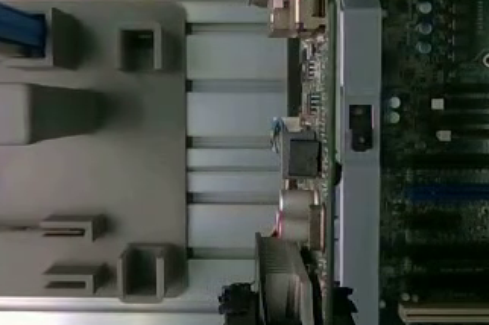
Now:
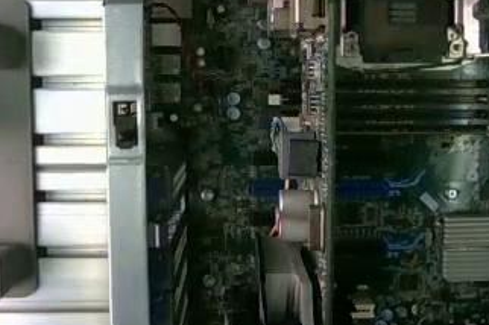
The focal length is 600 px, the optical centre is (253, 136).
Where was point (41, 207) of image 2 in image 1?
[192, 208]
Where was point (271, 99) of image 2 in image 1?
[434, 103]
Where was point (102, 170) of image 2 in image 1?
[254, 173]
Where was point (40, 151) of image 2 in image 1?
[191, 153]
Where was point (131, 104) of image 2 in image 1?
[366, 107]
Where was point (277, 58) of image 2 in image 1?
[434, 62]
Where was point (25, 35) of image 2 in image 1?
[180, 39]
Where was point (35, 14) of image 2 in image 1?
[189, 18]
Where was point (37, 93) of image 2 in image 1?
[189, 96]
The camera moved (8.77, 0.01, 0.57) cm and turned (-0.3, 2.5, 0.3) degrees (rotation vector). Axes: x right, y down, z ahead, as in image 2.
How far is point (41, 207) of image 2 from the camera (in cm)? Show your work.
Match in image 1: (192, 208)
Lens distortion: small
Corrected for the turn = (192, 208) rotated by (0.3, -2.5, -0.3) degrees = (166, 206)
Parallax in x = 166 − 41 = 125 px
Pixels from centre = 166 − 253 = -87 px
Depth = (focal length × move right − pixels from centre × move ahead) / parallax = (600 × 8.77 − (-87) × 0.57) / 125 = (5262 − (-49.59)) / 125 = 5311.59 / 125 = 42.5 cm
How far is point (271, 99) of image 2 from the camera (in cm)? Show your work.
Match in image 1: (434, 103)
Lens distortion: small
Corrected for the turn = (434, 103) rotated by (0.3, -2.5, -0.3) degrees = (406, 99)
Parallax in x = 406 − 271 = 135 px
Pixels from centre = 406 − 253 = 153 px
Depth = (focal length × move right − pixels from centre × move ahead) / parallax = (600 × 8.77 − 153 × 0.57) / 135 = (5262 − 87.21) / 135 = 5174.79 / 135 = 38.3 cm
